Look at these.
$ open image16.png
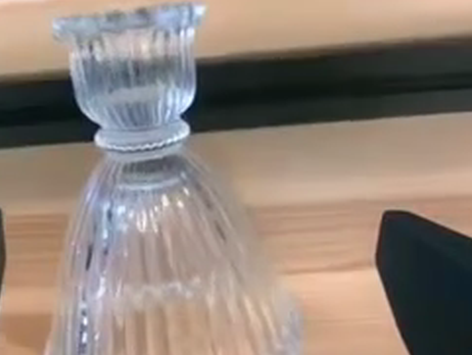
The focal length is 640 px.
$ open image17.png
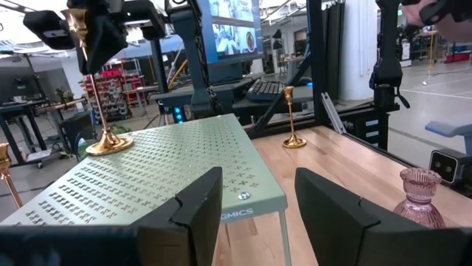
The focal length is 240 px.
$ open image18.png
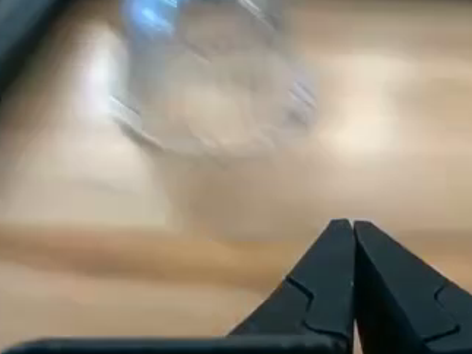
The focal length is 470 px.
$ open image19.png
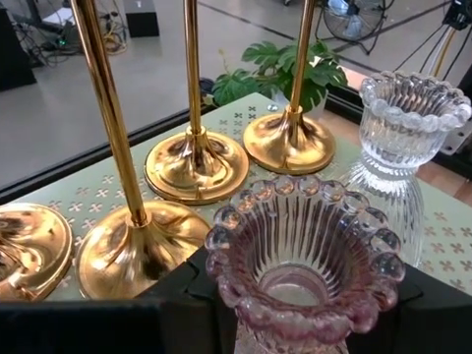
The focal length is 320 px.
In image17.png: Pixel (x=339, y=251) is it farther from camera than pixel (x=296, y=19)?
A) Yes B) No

B) No

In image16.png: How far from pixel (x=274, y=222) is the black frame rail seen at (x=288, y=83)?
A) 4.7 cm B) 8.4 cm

A) 4.7 cm

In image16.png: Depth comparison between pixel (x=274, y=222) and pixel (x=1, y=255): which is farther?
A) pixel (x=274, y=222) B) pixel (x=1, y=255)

A) pixel (x=274, y=222)

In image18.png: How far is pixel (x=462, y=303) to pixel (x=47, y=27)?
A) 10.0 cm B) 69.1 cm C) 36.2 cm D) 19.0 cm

D) 19.0 cm

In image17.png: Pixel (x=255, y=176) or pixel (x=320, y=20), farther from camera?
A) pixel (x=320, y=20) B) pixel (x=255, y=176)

A) pixel (x=320, y=20)

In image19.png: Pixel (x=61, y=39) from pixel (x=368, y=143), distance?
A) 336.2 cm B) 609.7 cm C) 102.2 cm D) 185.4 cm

A) 336.2 cm

